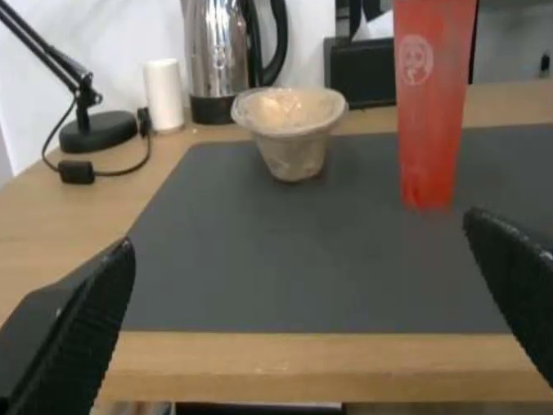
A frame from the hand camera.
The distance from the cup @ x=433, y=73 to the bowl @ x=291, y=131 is 15.3 centimeters.
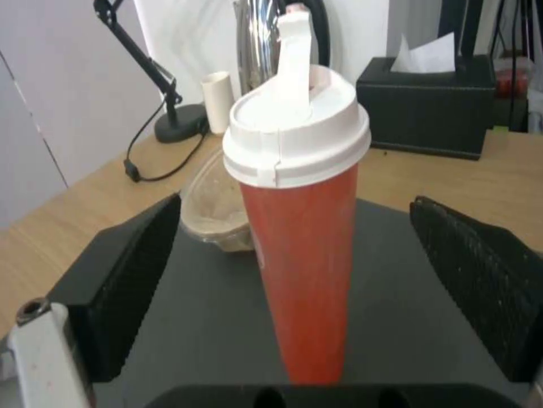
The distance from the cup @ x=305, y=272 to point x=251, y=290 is 17.4 centimeters.
